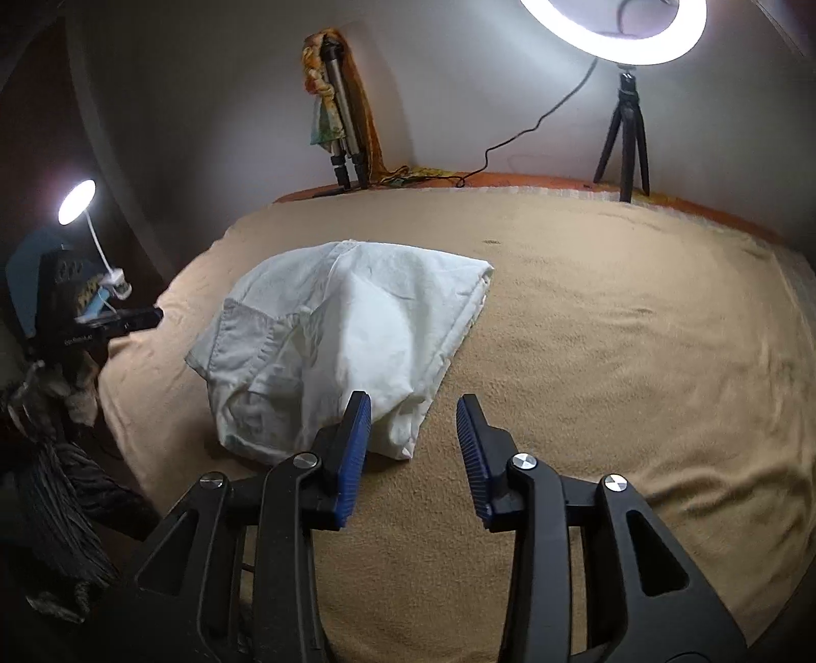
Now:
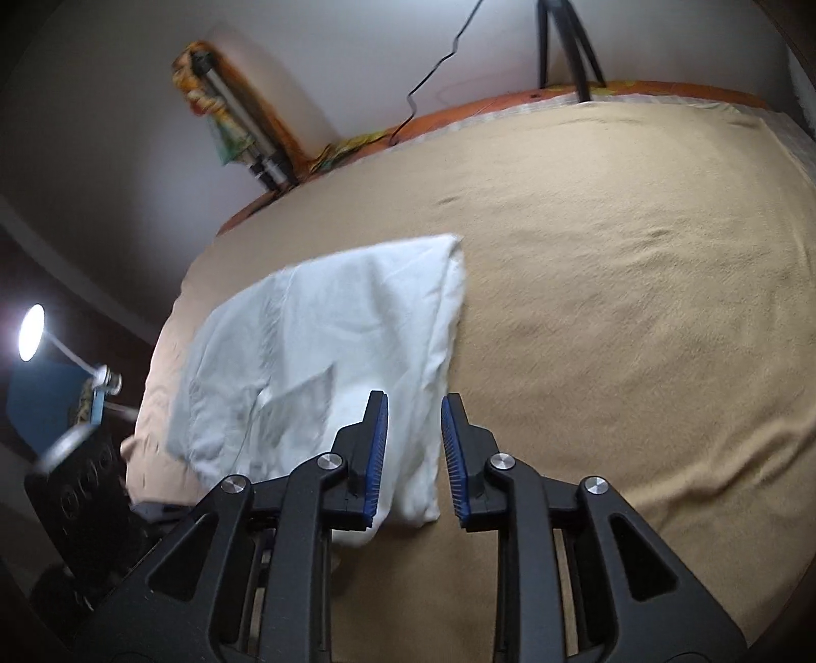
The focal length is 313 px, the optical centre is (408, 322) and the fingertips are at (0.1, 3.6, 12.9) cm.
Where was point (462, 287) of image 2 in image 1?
[483, 302]
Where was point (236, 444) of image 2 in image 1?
[265, 358]
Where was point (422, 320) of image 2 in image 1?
[451, 309]
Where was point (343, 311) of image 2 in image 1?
[391, 282]
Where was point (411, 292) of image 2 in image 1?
[450, 288]
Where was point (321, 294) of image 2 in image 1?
[377, 263]
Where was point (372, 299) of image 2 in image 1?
[417, 281]
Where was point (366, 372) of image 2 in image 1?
[396, 328]
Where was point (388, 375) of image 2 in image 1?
[414, 334]
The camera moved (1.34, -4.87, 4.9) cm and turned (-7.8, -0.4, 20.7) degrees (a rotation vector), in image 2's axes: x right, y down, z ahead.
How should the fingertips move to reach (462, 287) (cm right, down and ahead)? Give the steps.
In image 1: (483, 302)
Lens distortion: small
Without the rotation = (483, 302) rotated by (7.8, 0.4, -20.7) degrees = (467, 233)
Parallax in y = 233 − 287 = -54 px
Pixels from centre = 233 − 322 = -89 px
Depth = (focal length × move down − pixels from centre × move ahead) / parallax = (313 × (-4.87) − (-89) × 4.9) / (-54) = (-1524.31 − (-436.1)) / (-54) = -1088.21 / (-54) = 20.2 cm
Right of the camera = (x − centre x) × depth / focal length = (462 − 408) × 20.2 / 313 = 3.5 cm
Down from the camera = (y − centre y) × depth / focal length = (287 − 322) × 20.2 / 313 = -2.3 cm
Offset = (right, down, depth) − fingertips = (3.5, -2.3, 20.2) − (0.1, 3.6, 12.9) = (3.4, -5.9, 7.3) cm
Would closing now pinch that exact spot? no
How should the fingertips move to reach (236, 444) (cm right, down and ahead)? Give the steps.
In image 1: (265, 358)
Lens distortion: too large to triangulate
Estimated depth ≈ 20.3 cm
Right of the camera ≈ -13.4 cm
Down from the camera ≈ 9.6 cm
Offset = (right, down, depth) − fingertips = (-13.4, 9.6, 20.3) − (0.1, 3.6, 12.9) = (-13.5, 6.0, 7.4) cm
Would closing now pinch that exact spot? no
